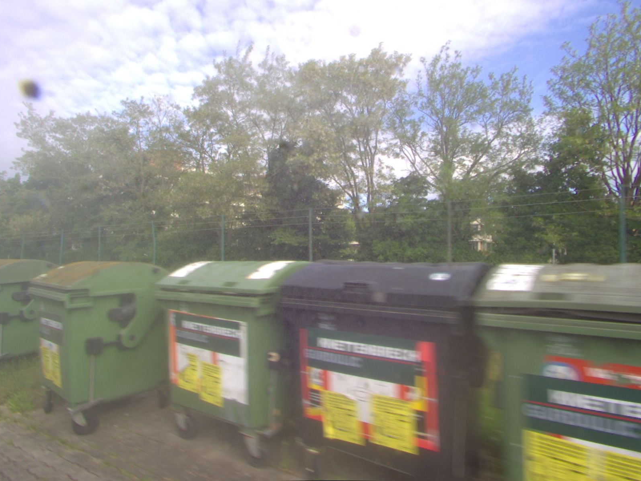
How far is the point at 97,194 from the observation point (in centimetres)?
3271

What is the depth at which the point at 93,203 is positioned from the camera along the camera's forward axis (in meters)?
36.7

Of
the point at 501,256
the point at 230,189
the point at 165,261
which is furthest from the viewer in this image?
the point at 165,261

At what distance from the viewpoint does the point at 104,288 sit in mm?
3408

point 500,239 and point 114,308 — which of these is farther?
point 500,239

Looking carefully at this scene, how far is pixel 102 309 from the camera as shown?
3420 mm

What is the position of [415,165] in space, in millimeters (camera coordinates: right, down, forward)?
(5540, -4190, 22825)

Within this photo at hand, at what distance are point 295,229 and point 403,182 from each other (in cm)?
688

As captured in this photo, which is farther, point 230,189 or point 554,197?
point 554,197

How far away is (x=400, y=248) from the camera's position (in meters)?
20.2

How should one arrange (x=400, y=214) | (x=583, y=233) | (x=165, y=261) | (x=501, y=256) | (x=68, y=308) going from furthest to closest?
(x=165, y=261) → (x=400, y=214) → (x=501, y=256) → (x=583, y=233) → (x=68, y=308)

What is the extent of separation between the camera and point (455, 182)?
16926mm

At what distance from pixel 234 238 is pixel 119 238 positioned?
13.7 meters

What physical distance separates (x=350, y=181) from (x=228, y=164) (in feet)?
21.2

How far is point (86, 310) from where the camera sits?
3361 millimetres

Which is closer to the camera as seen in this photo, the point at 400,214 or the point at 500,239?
the point at 500,239

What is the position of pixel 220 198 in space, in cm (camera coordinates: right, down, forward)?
(-559, -227, 2230)

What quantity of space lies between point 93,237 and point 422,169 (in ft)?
105

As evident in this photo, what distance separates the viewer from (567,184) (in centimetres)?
1930

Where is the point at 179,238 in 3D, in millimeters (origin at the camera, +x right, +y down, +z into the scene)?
(-11361, -142, 32063)

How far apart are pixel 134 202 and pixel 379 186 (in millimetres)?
24867

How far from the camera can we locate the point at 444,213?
21402 millimetres

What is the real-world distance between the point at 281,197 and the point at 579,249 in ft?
51.9
